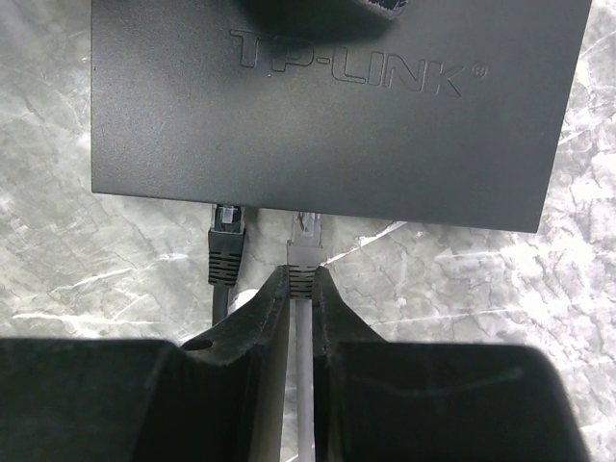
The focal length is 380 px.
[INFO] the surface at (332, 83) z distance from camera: 120 mm.
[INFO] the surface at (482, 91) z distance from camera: 125 mm.
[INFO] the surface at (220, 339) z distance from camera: 78 mm.
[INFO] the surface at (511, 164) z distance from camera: 132 mm.
